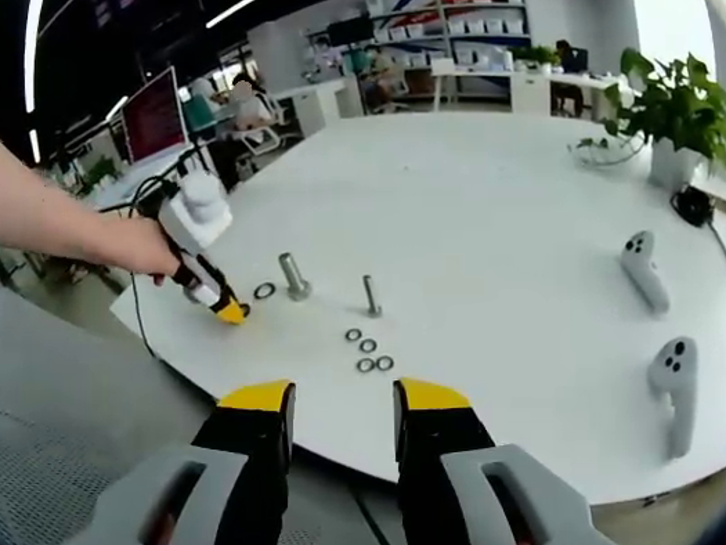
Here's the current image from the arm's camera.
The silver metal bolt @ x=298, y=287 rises 6.4 cm from the table.
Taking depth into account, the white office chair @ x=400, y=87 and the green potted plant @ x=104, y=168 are 421.6 cm apart.
